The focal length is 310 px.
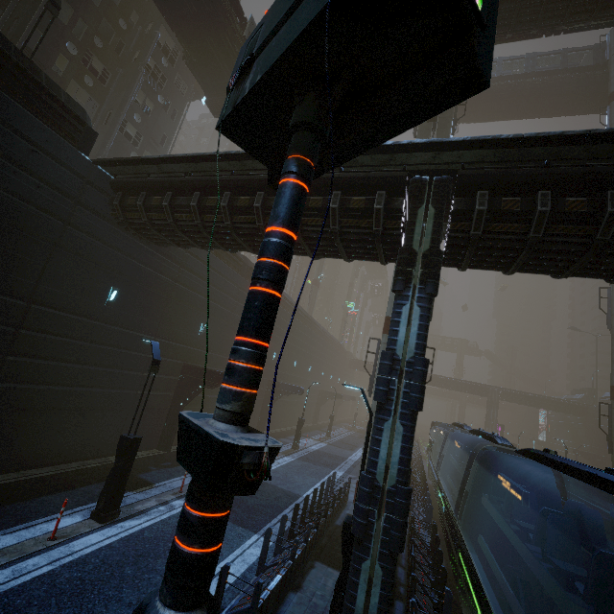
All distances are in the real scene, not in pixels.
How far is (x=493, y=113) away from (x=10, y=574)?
51.2 meters

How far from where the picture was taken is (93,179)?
12.3m

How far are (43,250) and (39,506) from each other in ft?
27.9

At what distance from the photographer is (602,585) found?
4.09m

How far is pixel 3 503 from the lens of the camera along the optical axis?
9.23 m

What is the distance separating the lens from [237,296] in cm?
2292

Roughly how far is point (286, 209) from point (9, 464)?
49.7 ft

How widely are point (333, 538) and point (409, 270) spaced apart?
1064 cm

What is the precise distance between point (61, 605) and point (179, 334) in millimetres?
12920

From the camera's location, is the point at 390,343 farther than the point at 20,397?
No

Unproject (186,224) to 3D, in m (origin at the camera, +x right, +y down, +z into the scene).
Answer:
(-4.70, -3.24, 11.98)

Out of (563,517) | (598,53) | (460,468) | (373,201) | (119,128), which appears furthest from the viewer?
(598,53)

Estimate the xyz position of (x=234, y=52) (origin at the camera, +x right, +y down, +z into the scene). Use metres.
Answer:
(-5.06, -17.80, 21.45)

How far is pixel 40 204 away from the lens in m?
10.8

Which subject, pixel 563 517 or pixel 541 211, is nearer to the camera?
pixel 563 517

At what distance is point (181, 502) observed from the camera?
1188 cm

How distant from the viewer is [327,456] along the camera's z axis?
25.7 m

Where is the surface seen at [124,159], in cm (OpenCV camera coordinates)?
(-712, -574, 1196)

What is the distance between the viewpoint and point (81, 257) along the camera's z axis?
12.5m

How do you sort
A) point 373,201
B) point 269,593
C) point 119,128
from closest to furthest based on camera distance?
point 269,593
point 373,201
point 119,128

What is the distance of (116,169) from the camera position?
12789mm

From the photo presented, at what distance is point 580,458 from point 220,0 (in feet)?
236

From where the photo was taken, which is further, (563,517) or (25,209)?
(25,209)
